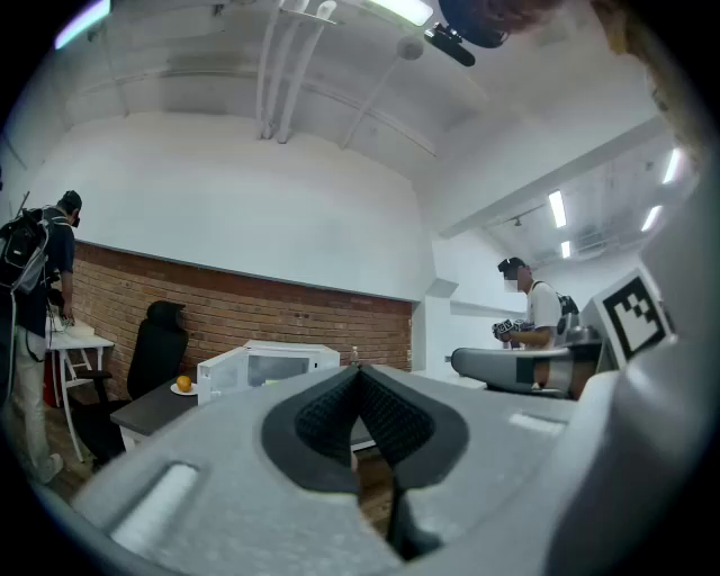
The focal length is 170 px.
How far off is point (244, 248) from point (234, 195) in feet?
1.528

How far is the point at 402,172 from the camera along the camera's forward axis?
2.017 meters

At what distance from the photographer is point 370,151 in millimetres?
1733

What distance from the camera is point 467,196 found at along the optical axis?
139.1 centimetres

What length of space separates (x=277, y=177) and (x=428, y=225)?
1.628 metres

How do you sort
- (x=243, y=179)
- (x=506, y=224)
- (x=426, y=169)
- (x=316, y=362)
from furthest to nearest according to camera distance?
(x=506, y=224) → (x=426, y=169) → (x=243, y=179) → (x=316, y=362)

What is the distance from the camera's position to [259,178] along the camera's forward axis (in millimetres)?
1147

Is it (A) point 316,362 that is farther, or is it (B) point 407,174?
(B) point 407,174

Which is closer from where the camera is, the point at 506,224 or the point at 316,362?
the point at 316,362

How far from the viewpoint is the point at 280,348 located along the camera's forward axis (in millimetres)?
717

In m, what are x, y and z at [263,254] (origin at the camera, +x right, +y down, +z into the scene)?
(-0.669, -0.209, 1.076)

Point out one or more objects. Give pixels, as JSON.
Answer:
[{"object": "orange", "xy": [183, 385]}]

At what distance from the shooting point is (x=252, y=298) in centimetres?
110.2

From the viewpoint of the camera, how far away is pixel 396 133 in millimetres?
1491

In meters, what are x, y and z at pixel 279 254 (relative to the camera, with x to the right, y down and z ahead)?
(-0.573, -0.214, 1.128)

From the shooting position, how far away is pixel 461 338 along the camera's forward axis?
2.021 meters

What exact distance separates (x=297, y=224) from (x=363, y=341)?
43.82 inches

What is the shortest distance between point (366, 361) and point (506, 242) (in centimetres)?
433.5
